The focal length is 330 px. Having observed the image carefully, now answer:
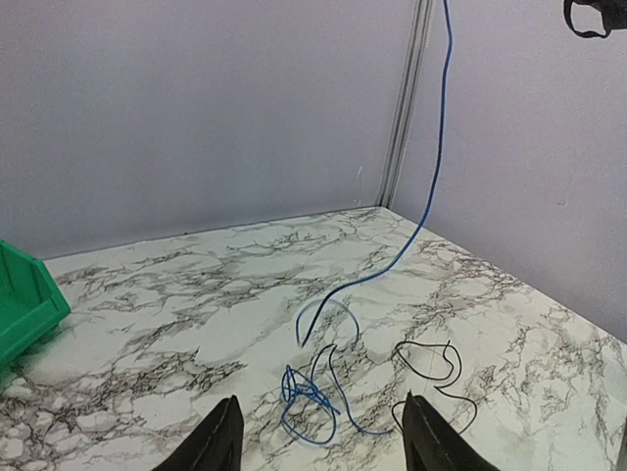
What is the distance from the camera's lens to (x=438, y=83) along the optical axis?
2.370 feet

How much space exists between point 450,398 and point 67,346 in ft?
1.41

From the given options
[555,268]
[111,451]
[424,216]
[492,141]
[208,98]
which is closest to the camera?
[111,451]

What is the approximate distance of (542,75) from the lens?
517 mm

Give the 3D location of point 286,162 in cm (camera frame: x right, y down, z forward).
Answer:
(-6.9, -16.6, 67.3)

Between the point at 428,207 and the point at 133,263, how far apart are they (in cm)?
67.4

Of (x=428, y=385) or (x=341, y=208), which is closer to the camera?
(x=428, y=385)

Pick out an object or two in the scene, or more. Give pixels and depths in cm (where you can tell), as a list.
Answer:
- thin black cable (431, 358)
- bench (177, 295): 40.9 cm

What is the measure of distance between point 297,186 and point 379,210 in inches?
9.26

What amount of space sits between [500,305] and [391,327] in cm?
22.7

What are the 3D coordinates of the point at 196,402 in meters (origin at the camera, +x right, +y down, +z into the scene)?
(-0.115, 0.149, 0.270)

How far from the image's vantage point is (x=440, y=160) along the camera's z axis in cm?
76.6

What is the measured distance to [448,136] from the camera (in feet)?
2.42

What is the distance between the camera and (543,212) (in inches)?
22.91

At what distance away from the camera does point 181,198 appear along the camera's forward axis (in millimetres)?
563

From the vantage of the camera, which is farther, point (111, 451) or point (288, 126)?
point (288, 126)

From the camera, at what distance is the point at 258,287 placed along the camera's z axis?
0.46 meters

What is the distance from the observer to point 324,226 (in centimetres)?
68.9
